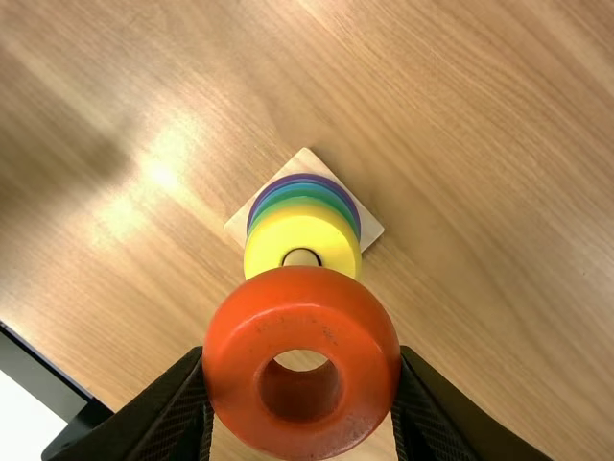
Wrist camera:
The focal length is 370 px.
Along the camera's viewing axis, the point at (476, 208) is 28.5cm out.
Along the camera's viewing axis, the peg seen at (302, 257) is 15.4cm out.
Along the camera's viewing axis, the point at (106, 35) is 26.7cm out.
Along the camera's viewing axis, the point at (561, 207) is 28.5cm out.
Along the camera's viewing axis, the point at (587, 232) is 28.8cm out.
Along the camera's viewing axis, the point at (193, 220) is 28.8cm out.
